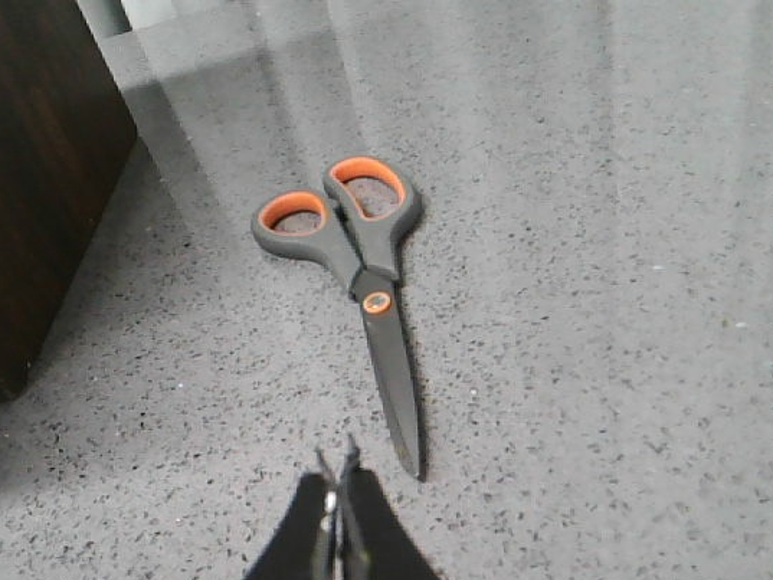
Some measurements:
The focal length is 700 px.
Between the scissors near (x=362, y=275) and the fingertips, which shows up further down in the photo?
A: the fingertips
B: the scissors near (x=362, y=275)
A
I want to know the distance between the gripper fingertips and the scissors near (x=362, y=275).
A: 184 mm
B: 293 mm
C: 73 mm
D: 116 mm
A
